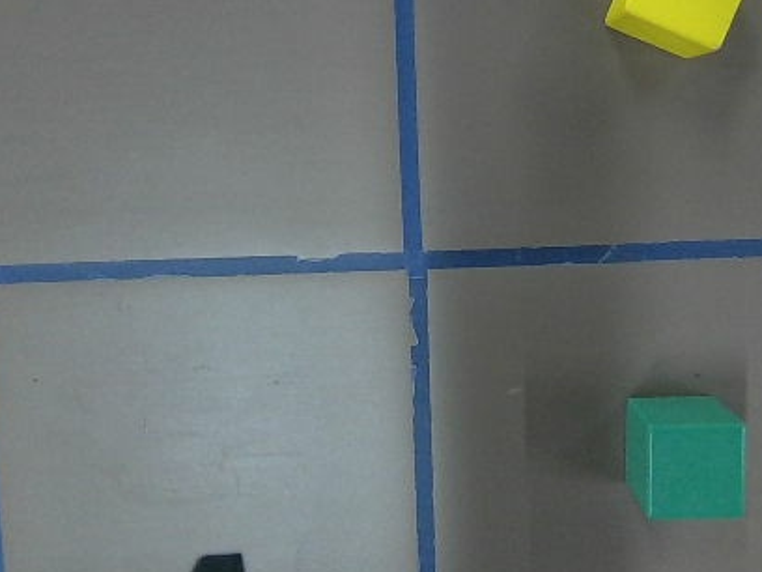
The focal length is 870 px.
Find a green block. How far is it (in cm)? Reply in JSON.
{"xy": [686, 442], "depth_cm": 42.7}
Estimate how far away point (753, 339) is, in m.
0.47
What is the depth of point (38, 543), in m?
0.48
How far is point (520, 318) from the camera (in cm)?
47.0
